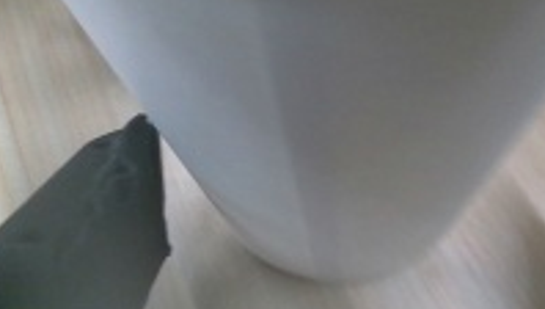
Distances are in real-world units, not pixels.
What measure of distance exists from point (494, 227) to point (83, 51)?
0.339 ft

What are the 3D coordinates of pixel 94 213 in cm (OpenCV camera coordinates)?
(-2.0, 0.7, 7.2)

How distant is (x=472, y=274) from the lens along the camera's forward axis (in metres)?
0.11

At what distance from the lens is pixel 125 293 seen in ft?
0.27

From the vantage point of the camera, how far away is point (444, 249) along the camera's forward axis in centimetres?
11.6

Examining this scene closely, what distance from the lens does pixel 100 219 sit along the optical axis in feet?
0.24

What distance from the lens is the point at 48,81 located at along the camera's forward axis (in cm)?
14.5

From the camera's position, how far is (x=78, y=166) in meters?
0.08

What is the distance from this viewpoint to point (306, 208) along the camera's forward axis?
0.07 metres

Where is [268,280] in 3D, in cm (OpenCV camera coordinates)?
(0.0, 2.4, 11.7)

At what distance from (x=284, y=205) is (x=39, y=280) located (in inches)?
1.09

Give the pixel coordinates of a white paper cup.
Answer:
[348, 84]

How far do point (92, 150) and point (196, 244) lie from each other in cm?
4.4

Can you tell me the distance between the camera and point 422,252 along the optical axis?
0.365 feet

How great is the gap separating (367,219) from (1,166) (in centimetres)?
9.2
